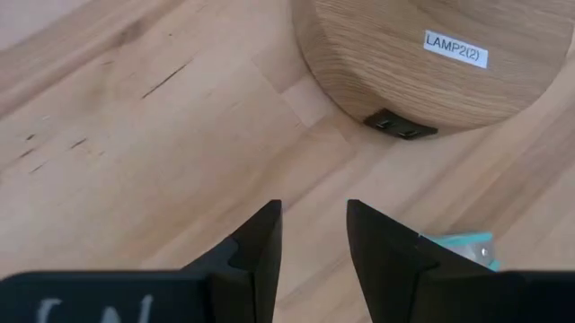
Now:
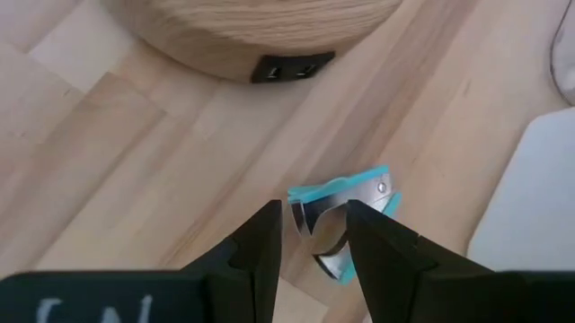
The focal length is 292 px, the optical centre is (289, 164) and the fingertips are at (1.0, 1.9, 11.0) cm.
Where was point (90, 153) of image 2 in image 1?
[301, 172]
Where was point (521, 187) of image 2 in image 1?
out of view
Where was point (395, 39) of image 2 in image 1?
[541, 129]
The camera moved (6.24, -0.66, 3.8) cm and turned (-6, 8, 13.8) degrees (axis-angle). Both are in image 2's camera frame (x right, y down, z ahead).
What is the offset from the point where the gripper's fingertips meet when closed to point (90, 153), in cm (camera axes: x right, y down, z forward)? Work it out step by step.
Same point in image 1: (301, 172)
Lens distortion: small
Corrected for the turn = (301, 172) rotated by (6, -8, -13.8) degrees = (258, 143)
Shift in x = 258 - 90 = 168 px
Pixels from centre = 258 - 289 = -31 px
Depth = (focal length * move right - pixels from centre * move ahead) / shift = (292 * 6.24 - (-31) * 3.8) / 168 = (1822.08 - (-117.8)) / 168 = 1939.88 / 168 = 11.5 cm
Right of the camera: about -8.0 cm
Down from the camera: about -0.4 cm
From the fingertips = (right, down, depth) - fingertips = (-8.0, -0.4, 11.5) - (1.0, 1.9, 11.0) = (-9.0, -2.3, 0.5) cm
Would closing now pinch that exact spot? no
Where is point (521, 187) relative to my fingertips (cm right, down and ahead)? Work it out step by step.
Same point in image 1: out of view, so can't triangulate
Depth: about 15.9 cm
Right of the camera: about 12.8 cm
Down from the camera: about 1.3 cm
From the fingertips = (right, down, depth) - fingertips = (12.8, 1.3, 15.9) - (1.0, 1.9, 11.0) = (11.8, -0.6, 4.9) cm
Would closing now pinch that exact spot? no
